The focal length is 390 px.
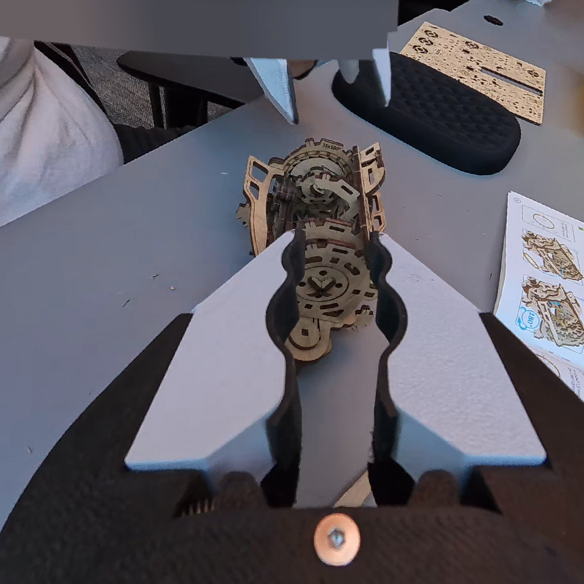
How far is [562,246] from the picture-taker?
27.5 centimetres

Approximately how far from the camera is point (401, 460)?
7.7cm

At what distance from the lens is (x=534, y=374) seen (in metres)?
0.073

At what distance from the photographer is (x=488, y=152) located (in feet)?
1.015

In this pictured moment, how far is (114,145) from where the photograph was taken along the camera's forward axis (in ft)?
1.123

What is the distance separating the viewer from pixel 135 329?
207 mm

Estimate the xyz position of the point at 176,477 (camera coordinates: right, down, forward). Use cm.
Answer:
(-1.7, 2.9, 6.6)

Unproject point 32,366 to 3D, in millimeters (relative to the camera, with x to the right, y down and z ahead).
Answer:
(-112, 32, 193)

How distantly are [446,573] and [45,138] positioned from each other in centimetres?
33.8

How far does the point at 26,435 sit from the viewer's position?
0.177 meters

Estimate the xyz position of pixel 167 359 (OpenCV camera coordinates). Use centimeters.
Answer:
(-2.5, 1.4, 8.8)

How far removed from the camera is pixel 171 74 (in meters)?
0.525

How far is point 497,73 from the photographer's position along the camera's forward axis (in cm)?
44.6

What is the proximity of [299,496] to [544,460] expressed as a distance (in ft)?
0.431

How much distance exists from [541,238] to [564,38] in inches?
22.06
